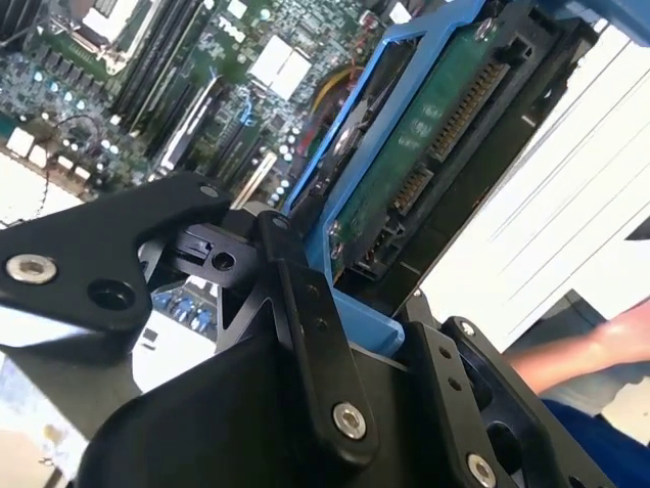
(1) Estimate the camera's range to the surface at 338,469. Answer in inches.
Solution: 2.2
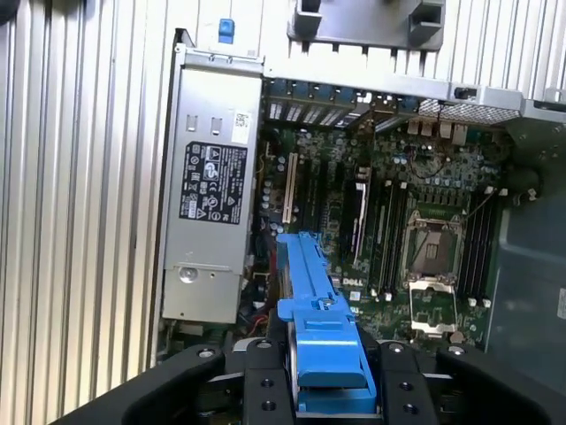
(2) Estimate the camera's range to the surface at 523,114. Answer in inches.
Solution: 12.1
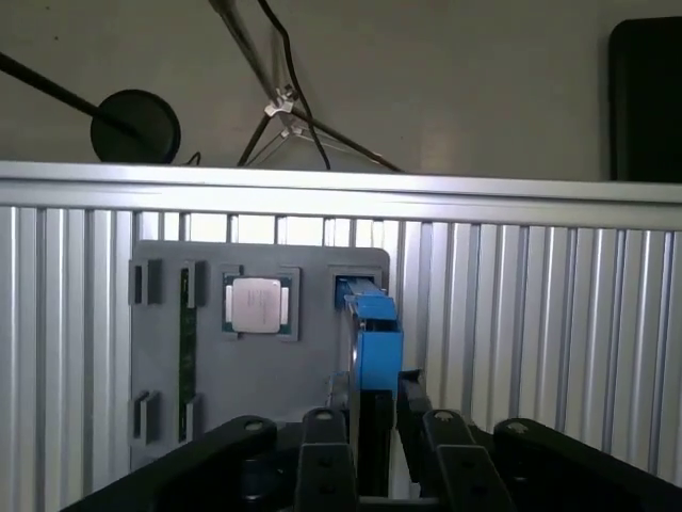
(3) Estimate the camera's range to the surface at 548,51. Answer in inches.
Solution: 44.7
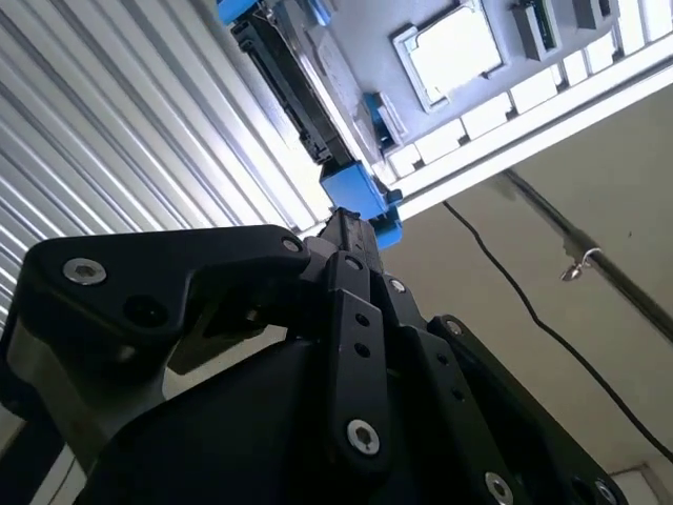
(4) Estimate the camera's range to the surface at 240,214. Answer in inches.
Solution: 14.3
